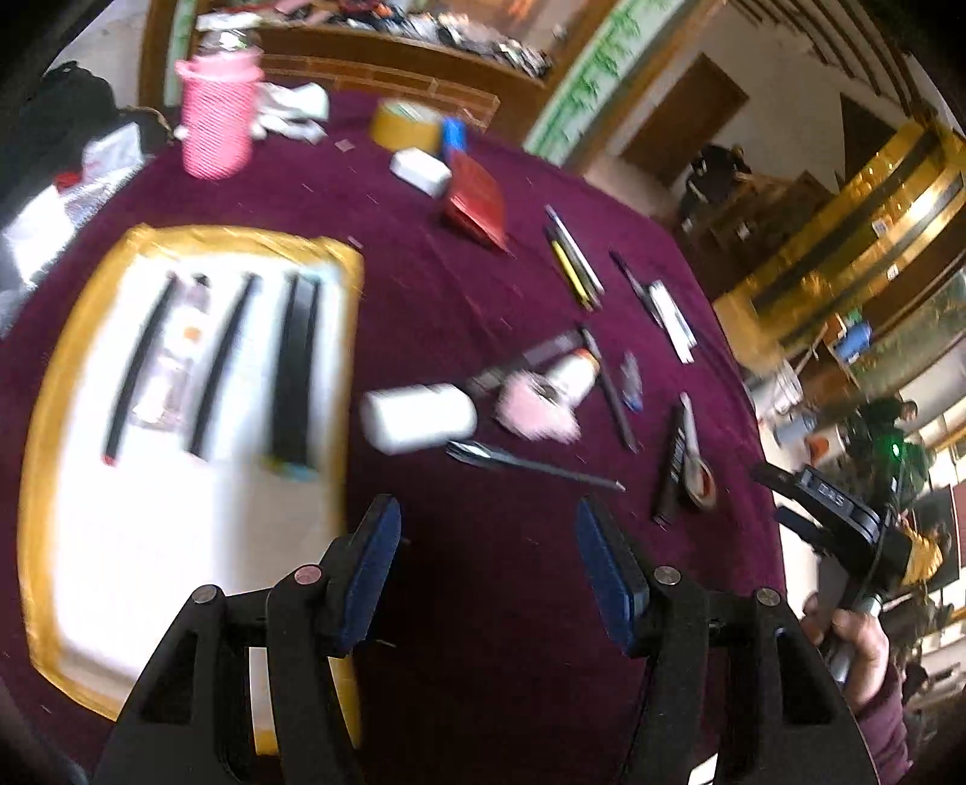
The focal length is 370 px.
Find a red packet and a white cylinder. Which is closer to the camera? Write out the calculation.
Red packet: pixel (474, 203), depth ≈ 33.4 cm
White cylinder: pixel (404, 418), depth ≈ 20.1 cm
Comparison: 20.1 < 33.4
Closer to the camera: white cylinder
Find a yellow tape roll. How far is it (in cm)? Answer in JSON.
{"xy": [400, 124], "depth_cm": 36.0}
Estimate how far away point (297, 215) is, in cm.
27.3
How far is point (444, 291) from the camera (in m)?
0.299
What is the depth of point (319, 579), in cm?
7.2
